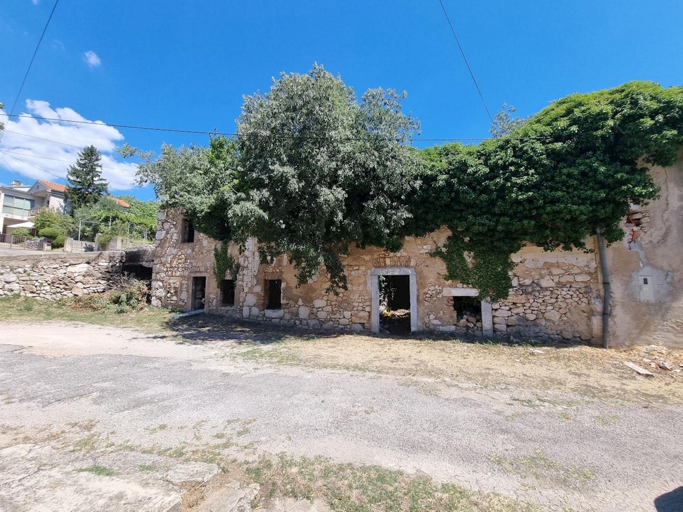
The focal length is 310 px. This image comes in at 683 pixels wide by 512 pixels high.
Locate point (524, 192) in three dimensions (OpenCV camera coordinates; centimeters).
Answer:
(479, -166, 819)

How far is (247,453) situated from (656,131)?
10495 millimetres

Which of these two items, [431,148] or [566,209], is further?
[431,148]

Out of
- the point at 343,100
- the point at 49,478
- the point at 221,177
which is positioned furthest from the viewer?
the point at 221,177

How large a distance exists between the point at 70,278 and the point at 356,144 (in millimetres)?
14256

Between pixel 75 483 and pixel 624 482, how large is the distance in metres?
4.58

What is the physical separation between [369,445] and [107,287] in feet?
51.8

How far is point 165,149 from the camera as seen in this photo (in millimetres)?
20469

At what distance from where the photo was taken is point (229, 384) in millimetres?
5102

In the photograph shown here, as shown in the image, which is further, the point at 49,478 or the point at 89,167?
the point at 89,167

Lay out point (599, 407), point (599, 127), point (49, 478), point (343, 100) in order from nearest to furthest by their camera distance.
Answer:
point (49, 478)
point (599, 407)
point (599, 127)
point (343, 100)

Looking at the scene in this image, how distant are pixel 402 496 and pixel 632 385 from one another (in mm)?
5595

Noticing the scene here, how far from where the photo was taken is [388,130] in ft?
29.9

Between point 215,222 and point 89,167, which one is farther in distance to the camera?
point 89,167

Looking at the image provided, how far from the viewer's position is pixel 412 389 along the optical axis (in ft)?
16.6

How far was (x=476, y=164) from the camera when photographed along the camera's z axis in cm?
874

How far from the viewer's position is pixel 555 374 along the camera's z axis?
614 centimetres

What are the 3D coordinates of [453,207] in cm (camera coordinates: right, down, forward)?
(332, -144, 922)

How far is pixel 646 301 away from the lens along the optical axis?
25.4 feet

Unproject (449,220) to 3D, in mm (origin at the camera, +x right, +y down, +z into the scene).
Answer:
(3261, -1070, 9398)

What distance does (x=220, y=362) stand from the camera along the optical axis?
649cm

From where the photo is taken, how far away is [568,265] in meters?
8.62

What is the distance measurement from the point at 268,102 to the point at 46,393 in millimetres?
8246
